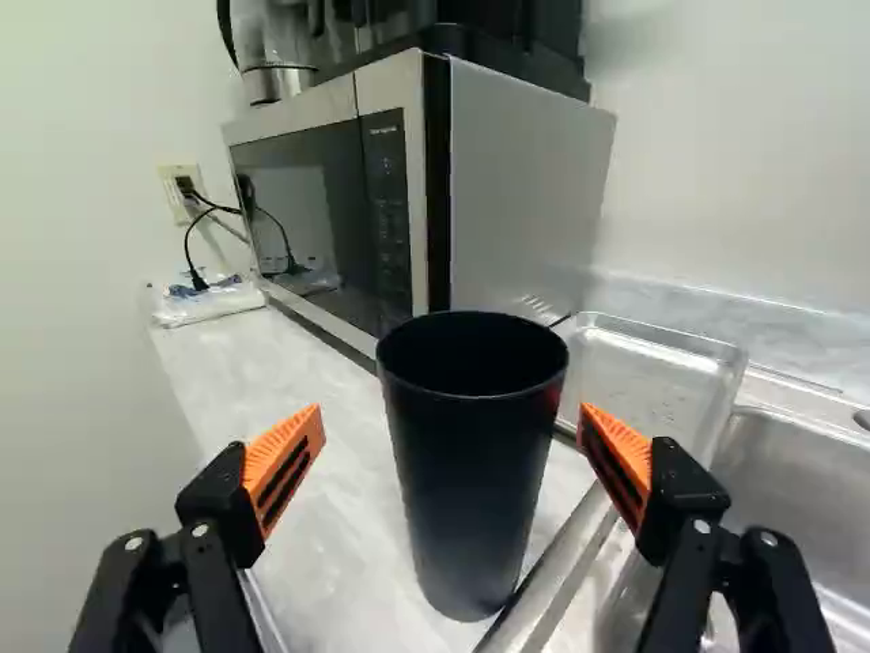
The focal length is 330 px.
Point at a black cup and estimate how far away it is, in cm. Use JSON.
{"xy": [469, 470], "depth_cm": 13.0}
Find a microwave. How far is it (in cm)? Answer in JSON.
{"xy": [530, 178], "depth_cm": 35.4}
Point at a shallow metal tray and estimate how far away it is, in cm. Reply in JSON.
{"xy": [659, 374], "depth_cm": 45.0}
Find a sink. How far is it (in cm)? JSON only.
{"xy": [802, 505], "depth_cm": 36.0}
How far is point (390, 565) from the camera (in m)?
0.223
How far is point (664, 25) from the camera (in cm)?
43.5
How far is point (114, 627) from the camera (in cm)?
7.8
